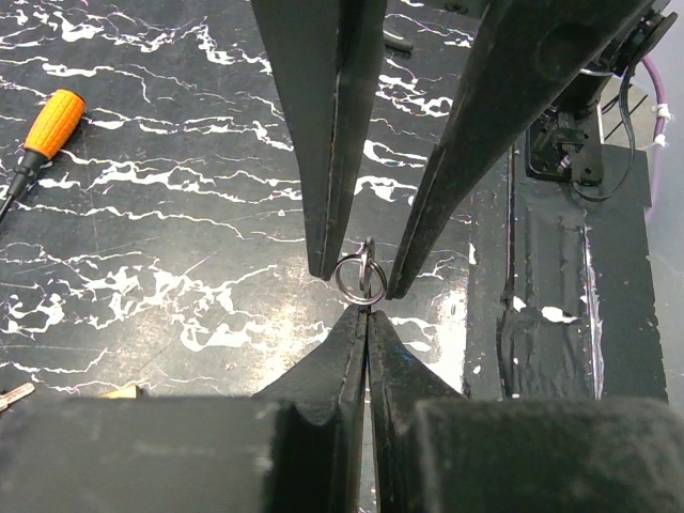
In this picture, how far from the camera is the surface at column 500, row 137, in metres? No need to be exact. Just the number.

0.08

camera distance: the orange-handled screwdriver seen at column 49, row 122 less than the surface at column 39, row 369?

No

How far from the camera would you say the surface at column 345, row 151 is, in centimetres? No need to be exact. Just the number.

10

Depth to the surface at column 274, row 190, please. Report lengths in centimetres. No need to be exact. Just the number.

41

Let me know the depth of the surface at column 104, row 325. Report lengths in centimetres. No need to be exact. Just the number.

36

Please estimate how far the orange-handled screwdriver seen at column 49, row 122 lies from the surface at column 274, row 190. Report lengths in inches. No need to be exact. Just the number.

8

